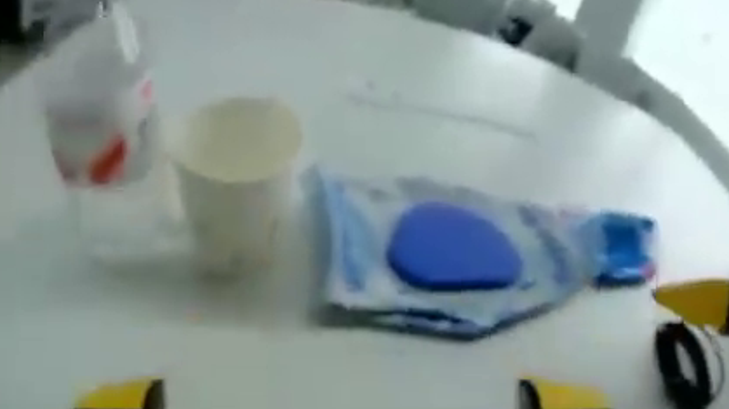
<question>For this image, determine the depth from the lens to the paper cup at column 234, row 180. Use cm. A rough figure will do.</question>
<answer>It's roughly 16 centimeters from the lens.</answer>
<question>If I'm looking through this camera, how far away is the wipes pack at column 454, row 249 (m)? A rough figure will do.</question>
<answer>0.25 meters or so.</answer>
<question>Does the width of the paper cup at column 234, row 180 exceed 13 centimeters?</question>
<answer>Nope</answer>
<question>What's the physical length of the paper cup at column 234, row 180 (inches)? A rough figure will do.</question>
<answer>It measures roughly 4 inches.</answer>
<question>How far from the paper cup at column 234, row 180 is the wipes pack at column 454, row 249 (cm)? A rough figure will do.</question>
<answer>16 centimeters</answer>
